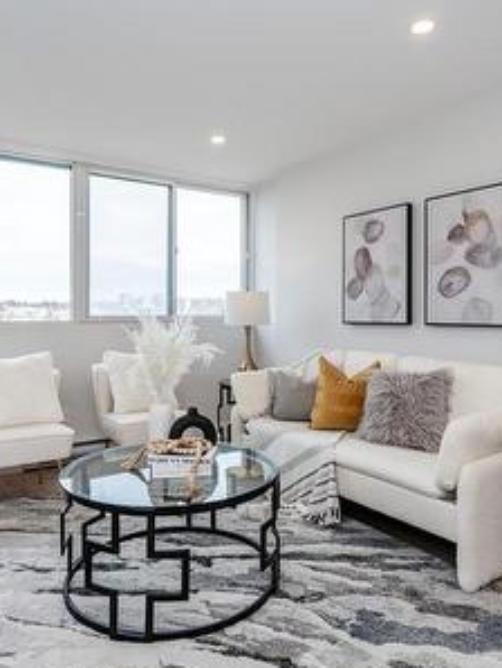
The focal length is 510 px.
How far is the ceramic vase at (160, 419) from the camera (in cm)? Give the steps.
Opposite edges: (161, 403), (161, 439)
Real size ≈ 18.7 cm
Size in the image = 439 - 403 = 36 px
Depth = focal length × real size / size in the image = 510 × 18.7 / 36 = 264.9 cm
